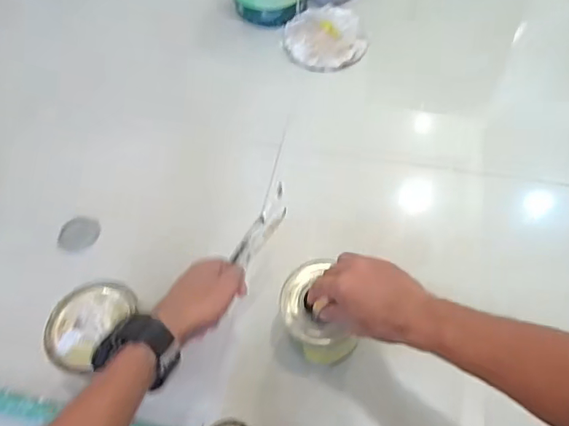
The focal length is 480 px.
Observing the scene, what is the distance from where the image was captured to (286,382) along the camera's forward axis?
0.700 metres

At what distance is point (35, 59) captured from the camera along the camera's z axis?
5.176 feet

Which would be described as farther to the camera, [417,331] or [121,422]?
[417,331]

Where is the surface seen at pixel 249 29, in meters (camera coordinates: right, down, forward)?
(-0.071, -0.393, 1.004)

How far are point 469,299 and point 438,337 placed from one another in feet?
1.249

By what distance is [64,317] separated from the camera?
62.7cm

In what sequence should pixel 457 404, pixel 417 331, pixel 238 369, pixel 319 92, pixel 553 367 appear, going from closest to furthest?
pixel 553 367 → pixel 417 331 → pixel 457 404 → pixel 238 369 → pixel 319 92

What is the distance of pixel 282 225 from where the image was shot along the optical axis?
790mm

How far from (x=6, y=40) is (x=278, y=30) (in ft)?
3.152

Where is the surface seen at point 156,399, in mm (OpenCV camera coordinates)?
(-158, 239, 694)

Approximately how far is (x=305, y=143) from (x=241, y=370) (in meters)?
0.369

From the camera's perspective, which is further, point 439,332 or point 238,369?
point 238,369

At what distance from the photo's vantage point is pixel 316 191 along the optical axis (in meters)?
0.814

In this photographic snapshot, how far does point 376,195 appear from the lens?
0.813m

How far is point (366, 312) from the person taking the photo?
47.8 cm

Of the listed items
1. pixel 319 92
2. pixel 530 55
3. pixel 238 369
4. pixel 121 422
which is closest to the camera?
pixel 121 422

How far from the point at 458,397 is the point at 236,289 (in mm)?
347

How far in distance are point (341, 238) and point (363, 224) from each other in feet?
0.147

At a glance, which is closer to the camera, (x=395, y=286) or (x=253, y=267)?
(x=395, y=286)

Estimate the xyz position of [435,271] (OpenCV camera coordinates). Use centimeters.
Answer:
(25.1, 9.7, 77.2)

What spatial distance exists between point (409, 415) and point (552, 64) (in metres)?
1.971

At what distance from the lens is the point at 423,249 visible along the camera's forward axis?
785 mm

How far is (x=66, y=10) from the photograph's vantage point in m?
1.589
